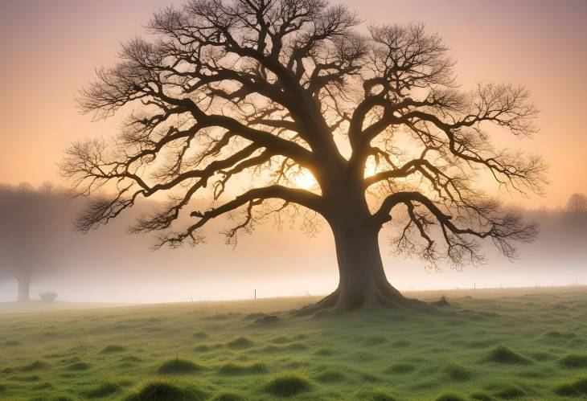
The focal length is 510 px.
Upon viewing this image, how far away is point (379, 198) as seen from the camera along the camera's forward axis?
30.3m

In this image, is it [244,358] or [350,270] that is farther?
[350,270]

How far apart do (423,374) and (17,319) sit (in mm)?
29668

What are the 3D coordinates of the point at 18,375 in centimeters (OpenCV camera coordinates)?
(-757, 482, 1397)

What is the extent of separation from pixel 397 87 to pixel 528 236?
9409 millimetres

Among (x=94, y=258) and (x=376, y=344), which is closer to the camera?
(x=376, y=344)

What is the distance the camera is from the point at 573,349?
14.0m

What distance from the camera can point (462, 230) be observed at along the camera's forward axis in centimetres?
2467

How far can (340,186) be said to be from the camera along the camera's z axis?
2489 centimetres

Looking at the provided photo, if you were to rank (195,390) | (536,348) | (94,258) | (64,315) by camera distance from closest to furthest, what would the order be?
(195,390)
(536,348)
(64,315)
(94,258)

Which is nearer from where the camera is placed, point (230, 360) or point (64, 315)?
point (230, 360)

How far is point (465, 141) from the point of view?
24.3m

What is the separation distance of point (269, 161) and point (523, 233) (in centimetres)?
1348

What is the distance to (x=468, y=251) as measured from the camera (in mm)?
25750

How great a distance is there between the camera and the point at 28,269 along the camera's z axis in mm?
62000

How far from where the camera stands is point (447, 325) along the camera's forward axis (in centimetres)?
1933

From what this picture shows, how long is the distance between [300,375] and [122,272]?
6897cm

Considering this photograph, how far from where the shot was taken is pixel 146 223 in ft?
74.9

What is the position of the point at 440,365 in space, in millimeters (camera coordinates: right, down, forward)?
(3589, 4031, 12430)

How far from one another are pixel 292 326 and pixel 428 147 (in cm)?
1170

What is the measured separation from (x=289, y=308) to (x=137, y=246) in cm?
5496

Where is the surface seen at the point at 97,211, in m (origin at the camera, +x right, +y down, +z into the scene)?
(-8.81, 0.51, 22.88)

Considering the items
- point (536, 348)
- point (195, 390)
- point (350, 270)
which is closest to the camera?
point (195, 390)
